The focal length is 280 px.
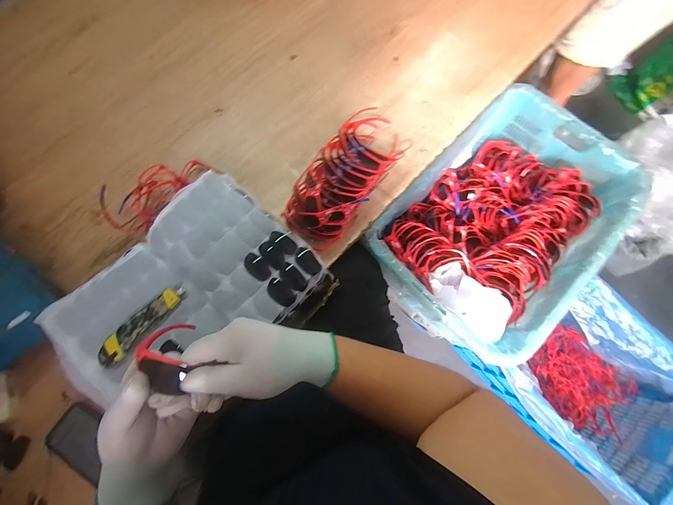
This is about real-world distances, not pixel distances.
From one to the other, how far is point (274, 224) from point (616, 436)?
1543mm

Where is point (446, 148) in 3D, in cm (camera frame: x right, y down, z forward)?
(27.5, -25.8, 70.4)

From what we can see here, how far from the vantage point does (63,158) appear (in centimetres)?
63.5

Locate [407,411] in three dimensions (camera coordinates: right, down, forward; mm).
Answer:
(78, 174, 307)

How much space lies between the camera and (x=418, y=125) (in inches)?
28.19

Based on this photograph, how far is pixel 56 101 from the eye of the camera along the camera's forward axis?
71.5cm

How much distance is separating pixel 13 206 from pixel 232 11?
71.6cm

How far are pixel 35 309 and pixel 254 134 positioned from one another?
1.770ft

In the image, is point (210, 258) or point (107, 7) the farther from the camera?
point (107, 7)

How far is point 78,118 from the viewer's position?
70.1 cm

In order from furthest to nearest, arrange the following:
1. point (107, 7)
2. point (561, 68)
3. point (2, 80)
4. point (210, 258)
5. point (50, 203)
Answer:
point (561, 68) → point (107, 7) → point (2, 80) → point (50, 203) → point (210, 258)

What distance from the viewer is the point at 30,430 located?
0.508 meters

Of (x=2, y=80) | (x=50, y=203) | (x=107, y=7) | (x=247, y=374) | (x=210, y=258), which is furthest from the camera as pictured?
(x=107, y=7)

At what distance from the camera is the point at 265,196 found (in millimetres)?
653

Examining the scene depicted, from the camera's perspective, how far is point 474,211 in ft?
2.809

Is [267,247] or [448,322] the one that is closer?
[267,247]

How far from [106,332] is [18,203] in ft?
1.360

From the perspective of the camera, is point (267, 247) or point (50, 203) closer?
point (267, 247)

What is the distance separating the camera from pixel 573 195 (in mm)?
826

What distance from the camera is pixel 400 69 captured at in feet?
2.537

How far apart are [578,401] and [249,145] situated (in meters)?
1.561

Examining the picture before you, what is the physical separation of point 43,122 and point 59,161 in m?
0.143

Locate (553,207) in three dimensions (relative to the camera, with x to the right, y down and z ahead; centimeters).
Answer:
(60.4, -12.6, 78.6)
